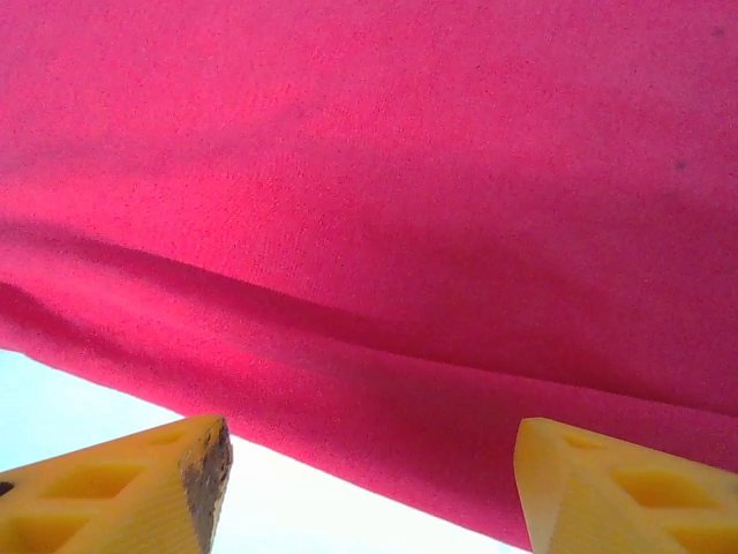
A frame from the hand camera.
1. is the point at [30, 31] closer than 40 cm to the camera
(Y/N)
Y
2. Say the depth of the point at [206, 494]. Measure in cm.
The camera sees the point at [206, 494] at a depth of 8.4 cm.
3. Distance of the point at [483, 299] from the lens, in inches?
The point at [483, 299] lies at roughly 4.9 in from the camera.
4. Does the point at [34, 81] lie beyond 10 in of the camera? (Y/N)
N
